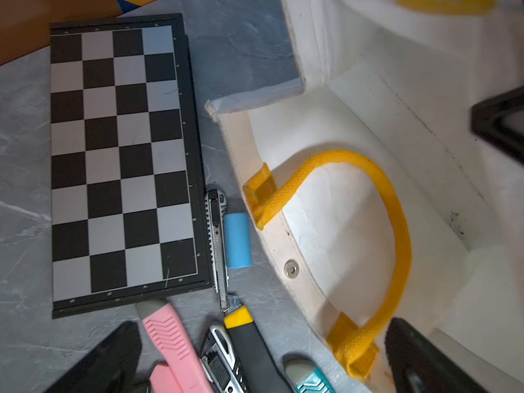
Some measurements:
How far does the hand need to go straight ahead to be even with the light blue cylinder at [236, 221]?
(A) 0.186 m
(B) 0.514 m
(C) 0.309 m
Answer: (A) 0.186 m
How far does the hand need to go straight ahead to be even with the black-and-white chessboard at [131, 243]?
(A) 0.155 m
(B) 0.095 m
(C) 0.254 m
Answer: (A) 0.155 m
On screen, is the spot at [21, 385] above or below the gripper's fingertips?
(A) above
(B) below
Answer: (B) below
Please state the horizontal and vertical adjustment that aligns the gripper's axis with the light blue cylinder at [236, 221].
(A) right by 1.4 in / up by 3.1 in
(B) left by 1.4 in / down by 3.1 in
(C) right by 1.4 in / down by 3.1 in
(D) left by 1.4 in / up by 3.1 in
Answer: (B) left by 1.4 in / down by 3.1 in
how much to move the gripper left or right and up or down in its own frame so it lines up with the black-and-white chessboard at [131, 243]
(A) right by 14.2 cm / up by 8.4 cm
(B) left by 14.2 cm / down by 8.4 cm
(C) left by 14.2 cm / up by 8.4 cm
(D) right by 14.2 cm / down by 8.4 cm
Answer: (B) left by 14.2 cm / down by 8.4 cm
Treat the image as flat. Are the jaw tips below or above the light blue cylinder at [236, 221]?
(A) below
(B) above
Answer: (A) below
